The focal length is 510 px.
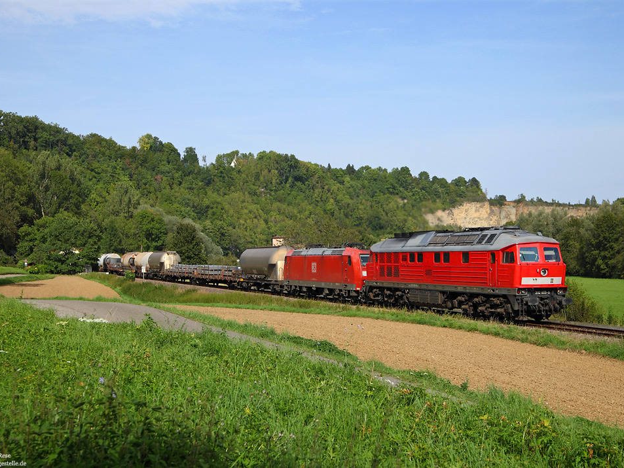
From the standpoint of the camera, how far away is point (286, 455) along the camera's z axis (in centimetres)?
614

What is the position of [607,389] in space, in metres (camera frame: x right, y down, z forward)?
(7.68, 4.06, 13.30)

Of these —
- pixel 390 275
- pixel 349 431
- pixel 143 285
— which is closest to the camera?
pixel 349 431

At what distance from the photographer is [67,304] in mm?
25648

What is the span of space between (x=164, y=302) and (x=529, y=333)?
26728 millimetres

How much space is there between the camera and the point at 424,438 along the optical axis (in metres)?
7.52

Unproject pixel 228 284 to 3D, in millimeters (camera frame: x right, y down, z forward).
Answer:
(-9022, 5447, 55227)

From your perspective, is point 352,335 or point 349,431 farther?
point 352,335

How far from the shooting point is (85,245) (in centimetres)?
7709

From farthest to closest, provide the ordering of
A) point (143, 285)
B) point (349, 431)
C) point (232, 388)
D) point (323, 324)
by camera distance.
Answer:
point (143, 285)
point (323, 324)
point (232, 388)
point (349, 431)

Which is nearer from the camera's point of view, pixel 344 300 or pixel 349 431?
pixel 349 431

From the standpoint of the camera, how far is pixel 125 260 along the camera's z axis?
7694 centimetres

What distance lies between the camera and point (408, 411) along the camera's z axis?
8742mm

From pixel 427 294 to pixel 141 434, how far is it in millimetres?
25725

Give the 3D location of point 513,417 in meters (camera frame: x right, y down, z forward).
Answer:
(3.51, 3.21, 8.92)

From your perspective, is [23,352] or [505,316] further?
[505,316]

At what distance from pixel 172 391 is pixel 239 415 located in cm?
149

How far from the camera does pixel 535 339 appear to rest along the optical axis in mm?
20178

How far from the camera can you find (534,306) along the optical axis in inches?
971

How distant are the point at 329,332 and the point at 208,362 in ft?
37.3

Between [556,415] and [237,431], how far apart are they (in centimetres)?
656

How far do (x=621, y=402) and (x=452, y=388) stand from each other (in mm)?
4364

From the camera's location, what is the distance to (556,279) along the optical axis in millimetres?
25367
